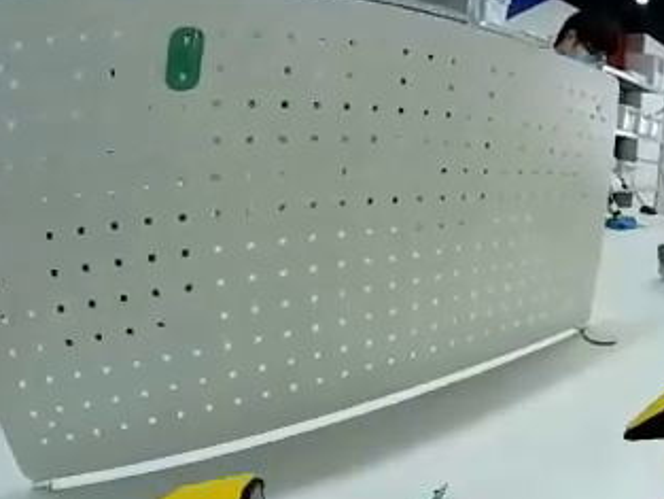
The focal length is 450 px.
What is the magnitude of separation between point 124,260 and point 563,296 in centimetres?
50.9

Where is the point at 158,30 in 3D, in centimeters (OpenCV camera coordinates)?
(-13.1, -14.7, 27.0)

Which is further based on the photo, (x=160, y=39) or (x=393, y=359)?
(x=393, y=359)

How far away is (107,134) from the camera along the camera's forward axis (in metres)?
0.275

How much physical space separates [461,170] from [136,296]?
0.302 m

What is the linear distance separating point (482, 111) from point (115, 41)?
328 mm

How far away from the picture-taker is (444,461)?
33.9 centimetres

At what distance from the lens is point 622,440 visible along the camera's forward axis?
324mm

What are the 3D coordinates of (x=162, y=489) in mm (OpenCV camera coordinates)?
(-154, 187, 315)

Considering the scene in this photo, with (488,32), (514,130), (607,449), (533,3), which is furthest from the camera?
(533,3)

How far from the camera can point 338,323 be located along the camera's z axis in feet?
1.271

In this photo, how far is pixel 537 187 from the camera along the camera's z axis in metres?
0.456

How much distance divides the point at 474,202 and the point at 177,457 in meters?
0.368

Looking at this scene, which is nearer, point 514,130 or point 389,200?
point 389,200

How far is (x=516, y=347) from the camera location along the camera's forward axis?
50.6 centimetres

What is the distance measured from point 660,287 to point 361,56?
2.548ft

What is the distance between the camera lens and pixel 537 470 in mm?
311

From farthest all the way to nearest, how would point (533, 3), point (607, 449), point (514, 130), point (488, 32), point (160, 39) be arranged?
1. point (533, 3)
2. point (514, 130)
3. point (488, 32)
4. point (607, 449)
5. point (160, 39)

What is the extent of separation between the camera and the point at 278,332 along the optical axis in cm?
36.5

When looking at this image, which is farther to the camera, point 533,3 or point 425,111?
point 533,3

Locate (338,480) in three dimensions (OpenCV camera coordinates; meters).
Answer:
(-0.004, 0.182, 0.327)

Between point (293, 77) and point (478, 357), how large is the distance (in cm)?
35.3

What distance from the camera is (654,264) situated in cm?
88.2
